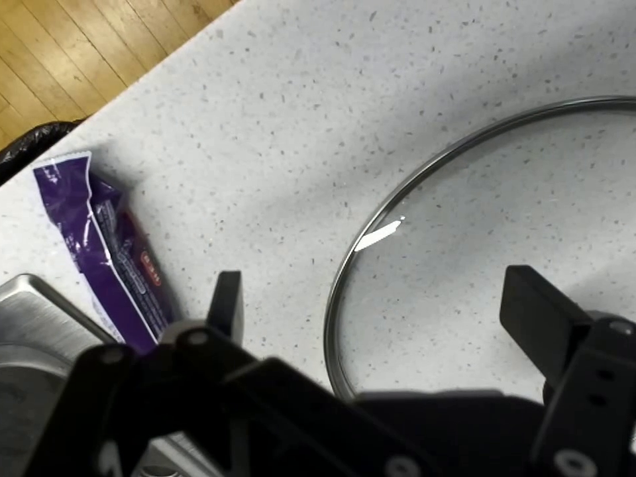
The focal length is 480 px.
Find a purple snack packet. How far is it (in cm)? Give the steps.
Location: (93, 220)
Endpoints: (77, 266), (141, 233)
Span in the image = √((141 − 77)² + (266 − 233)²) = 72 px
Real span ≈ 3.7 cm
Depth = focal length × real span ÷ span in the image = 480 × 3.7 ÷ 72 = 24.7 cm
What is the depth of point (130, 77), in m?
1.066
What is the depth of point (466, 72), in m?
0.241
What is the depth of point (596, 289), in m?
0.305
